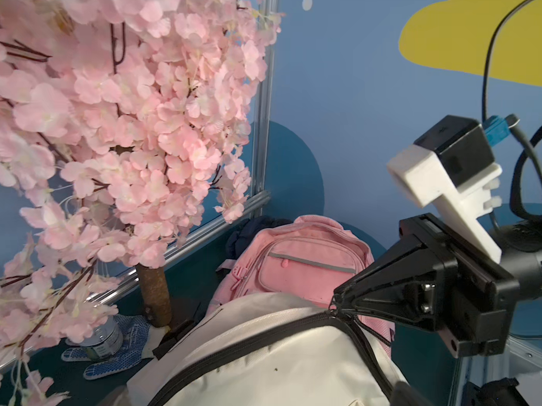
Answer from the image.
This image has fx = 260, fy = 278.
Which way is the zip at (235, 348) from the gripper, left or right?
left

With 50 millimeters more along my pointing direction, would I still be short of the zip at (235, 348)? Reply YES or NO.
YES

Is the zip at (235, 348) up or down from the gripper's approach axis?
down

